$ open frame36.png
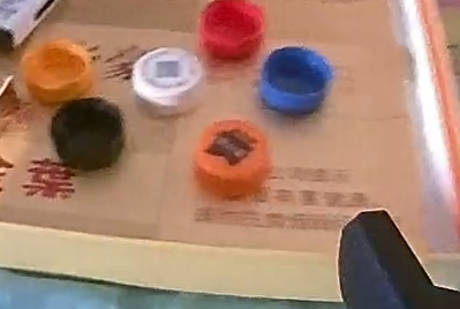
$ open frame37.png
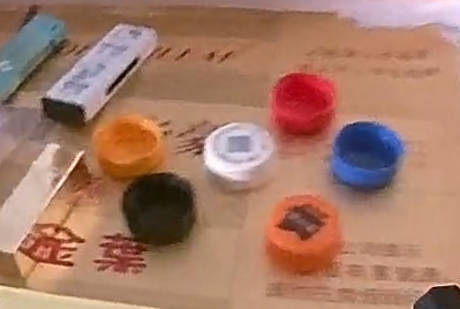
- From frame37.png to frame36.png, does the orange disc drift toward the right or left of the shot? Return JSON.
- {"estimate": "left"}
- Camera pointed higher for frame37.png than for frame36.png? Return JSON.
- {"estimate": "yes"}
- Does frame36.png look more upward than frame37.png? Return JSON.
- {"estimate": "no"}
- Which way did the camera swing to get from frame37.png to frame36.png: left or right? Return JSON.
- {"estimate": "right"}
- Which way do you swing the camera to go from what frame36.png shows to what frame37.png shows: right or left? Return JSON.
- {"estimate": "left"}
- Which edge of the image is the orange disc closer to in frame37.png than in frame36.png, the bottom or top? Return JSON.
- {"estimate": "bottom"}
